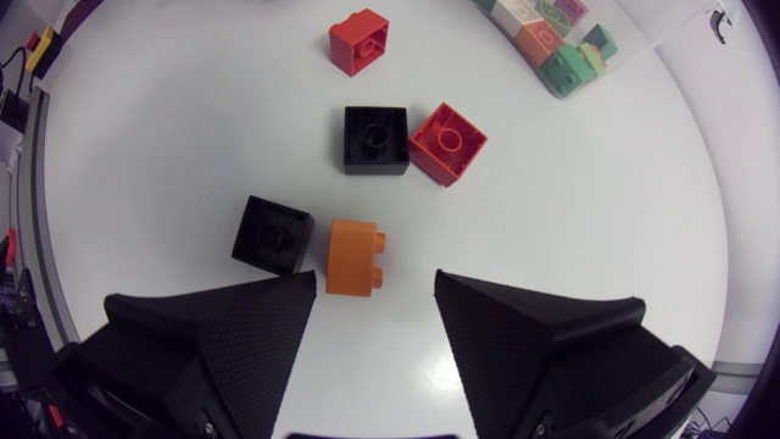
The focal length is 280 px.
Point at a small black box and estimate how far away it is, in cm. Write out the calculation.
Position in the image: (374, 123)
Edges: (344, 141), (406, 141)
Apparent size = 406 − 344 = 62 px
Physical size ≈ 3.1 cm
Distance = focal length × physical size ÷ apparent size = 280 × 3.1 ÷ 62 = 14.0 cm
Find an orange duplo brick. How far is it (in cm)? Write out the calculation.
Position in the image: (356, 239)
Edges: (352, 294), (359, 222)
Apparent size = √((359 − 352)² + (294 − 222)²) = 72 px
Physical size ≈ 3.0 cm
Distance = focal length × physical size ÷ apparent size = 280 × 3.0 ÷ 72 = 11.7 cm
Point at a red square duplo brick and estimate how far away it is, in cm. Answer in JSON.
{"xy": [358, 35], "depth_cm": 13.5}
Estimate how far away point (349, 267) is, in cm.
11.3
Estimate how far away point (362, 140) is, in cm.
13.4
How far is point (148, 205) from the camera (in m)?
0.136
